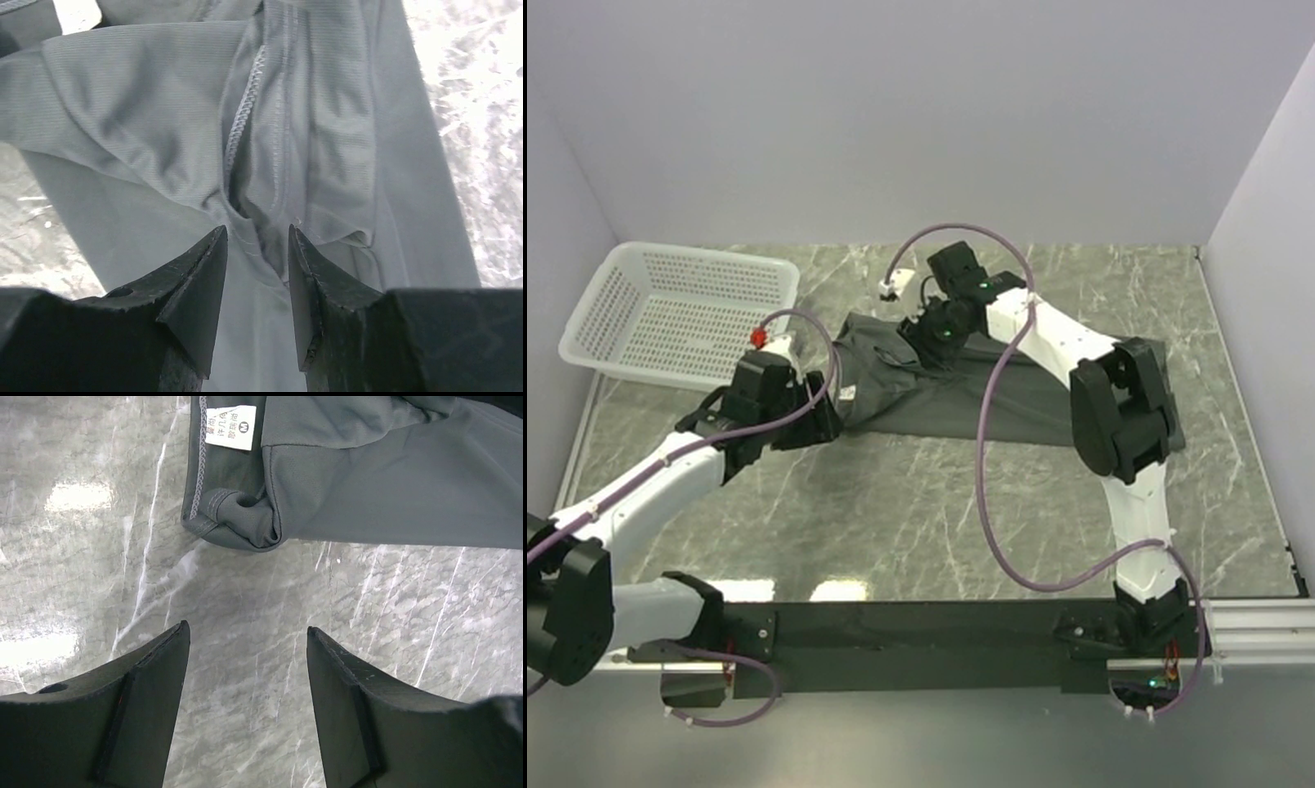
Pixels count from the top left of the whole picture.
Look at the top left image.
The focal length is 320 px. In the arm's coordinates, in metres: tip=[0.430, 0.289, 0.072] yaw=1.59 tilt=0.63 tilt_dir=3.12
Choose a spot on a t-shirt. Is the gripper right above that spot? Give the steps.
T-shirt: at (147, 106)
Spot straight below the gripper: (257, 211)
Error right in the image ≈ -0.056 m
Error up in the image ≈ 0.058 m
Image right, in the arm's axes = (cos(yaw), sin(yaw)) = (cos(1.59), sin(1.59)) = (-0.019, 1.000)
Image up, in the arm's axes = (-sin(yaw), cos(yaw)) = (-1.000, -0.019)
Move = error right * image right + error up * image up = -0.056 * (-0.019, 1.000) + 0.058 * (-1.000, -0.019) = (-0.057, -0.057) m
New position = tip + move = (0.430, 0.289) + (-0.057, -0.057) = (0.373, 0.232) m
Distance to move = sqrt((-0.057)^2 + (-0.057)^2) = 0.081 m
Lined up (within 0.02 m)? 0.081 >= 0.02, so no
